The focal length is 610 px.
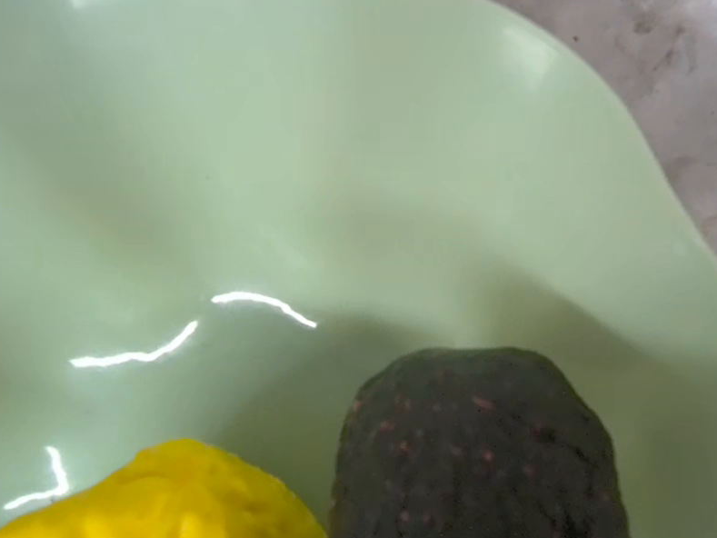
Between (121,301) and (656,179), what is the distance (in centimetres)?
12.4

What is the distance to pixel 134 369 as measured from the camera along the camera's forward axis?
0.163 metres

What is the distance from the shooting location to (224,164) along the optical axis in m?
0.133

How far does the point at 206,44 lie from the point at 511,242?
2.51 inches

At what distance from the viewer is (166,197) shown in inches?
5.56

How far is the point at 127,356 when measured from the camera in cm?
16.3

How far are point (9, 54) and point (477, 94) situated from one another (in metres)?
0.082

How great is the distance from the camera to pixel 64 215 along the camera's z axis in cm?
14.1

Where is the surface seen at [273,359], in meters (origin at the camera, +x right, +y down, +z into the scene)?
(-0.019, 0.021, 0.158)

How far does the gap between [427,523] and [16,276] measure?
0.113m

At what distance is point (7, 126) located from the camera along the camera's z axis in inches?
5.04

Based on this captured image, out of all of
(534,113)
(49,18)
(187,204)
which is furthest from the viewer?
(187,204)

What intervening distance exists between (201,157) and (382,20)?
5.0cm

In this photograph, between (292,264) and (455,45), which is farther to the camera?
(292,264)

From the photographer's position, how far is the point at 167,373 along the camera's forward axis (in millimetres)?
163

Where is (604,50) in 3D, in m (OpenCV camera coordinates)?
(0.064, -0.053, 0.150)

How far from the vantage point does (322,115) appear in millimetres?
115

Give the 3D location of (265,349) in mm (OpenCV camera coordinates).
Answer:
(-21, 19, 158)

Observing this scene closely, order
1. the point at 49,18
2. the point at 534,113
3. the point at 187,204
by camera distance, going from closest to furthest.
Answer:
the point at 534,113 → the point at 49,18 → the point at 187,204

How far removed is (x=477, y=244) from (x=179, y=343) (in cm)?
8.1

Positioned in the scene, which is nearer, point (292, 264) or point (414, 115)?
point (414, 115)

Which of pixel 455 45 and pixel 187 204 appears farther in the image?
pixel 187 204

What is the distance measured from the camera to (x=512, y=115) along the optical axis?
10.1 cm
